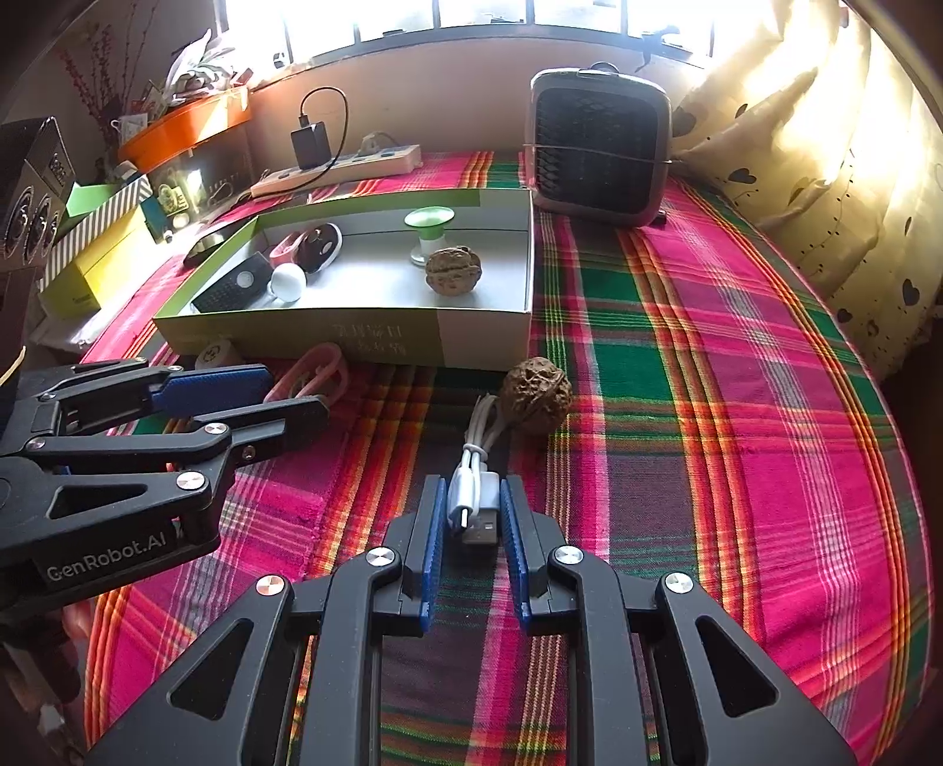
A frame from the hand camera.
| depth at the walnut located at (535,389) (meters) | 0.13 |
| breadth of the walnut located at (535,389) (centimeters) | 3 |
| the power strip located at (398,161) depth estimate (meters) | 0.38 |
